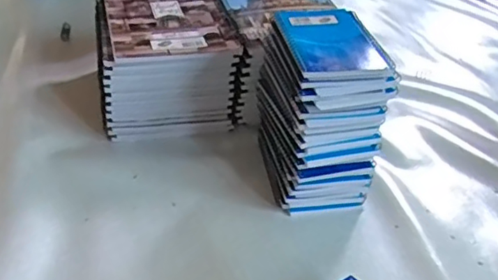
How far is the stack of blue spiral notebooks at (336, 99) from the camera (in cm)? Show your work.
Endpoints: (325, 9), (325, 211)
Physical size: about 21.6 cm
Size in pixels = 211 - 9 = 202 px
Focal length: about 550 px
Distance from the camera = focal length * physical size / size in pixels = 550 * 21.6 / 202 = 58.8 cm
